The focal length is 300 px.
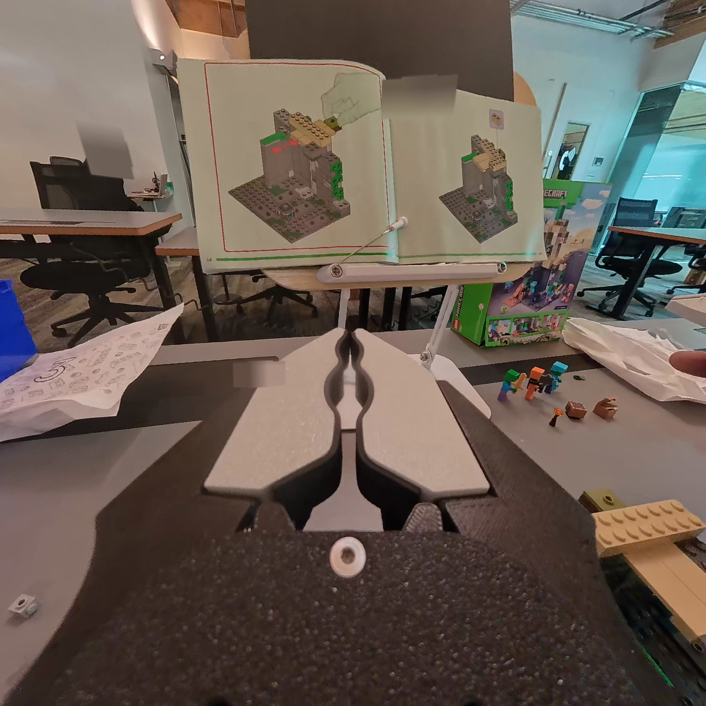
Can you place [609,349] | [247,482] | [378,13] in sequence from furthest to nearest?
[609,349] > [378,13] > [247,482]

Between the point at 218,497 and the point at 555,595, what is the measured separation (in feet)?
0.20

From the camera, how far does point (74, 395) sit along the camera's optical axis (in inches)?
10.33

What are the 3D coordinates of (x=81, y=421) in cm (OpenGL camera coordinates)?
(-29.9, -7.6, -32.6)

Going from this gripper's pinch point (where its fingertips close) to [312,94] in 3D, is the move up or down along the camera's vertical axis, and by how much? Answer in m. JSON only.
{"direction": "up", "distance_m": 0.221}

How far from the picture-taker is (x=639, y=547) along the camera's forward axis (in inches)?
5.87

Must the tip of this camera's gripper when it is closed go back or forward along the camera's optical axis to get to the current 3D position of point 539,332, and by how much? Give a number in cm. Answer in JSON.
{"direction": "forward", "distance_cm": 41.2}

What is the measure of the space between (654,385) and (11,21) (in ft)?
17.53

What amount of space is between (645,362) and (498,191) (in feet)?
1.19

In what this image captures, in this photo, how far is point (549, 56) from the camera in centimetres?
392.1

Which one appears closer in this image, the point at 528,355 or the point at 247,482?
the point at 247,482

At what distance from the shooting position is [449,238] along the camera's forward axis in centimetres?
31.8

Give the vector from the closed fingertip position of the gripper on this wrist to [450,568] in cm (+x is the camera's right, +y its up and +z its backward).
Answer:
(1.7, -4.4, 9.6)

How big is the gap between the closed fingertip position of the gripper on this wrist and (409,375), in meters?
0.05

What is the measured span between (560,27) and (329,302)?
4.78 metres

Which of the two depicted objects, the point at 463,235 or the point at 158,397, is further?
the point at 158,397

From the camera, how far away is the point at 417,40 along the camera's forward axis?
297 millimetres

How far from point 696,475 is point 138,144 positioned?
15.961ft

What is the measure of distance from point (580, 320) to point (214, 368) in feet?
2.22

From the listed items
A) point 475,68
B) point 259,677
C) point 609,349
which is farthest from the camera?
point 609,349

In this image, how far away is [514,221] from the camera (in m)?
0.34

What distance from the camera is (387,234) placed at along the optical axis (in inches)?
11.41

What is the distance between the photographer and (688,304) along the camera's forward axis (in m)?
0.17

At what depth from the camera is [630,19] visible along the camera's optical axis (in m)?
3.86

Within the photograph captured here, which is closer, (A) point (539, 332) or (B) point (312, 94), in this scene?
(B) point (312, 94)

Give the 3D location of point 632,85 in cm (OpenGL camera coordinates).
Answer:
(411.1, 393.8, -435.5)

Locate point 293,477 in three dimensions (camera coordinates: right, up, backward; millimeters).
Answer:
(-13, -27, -65)
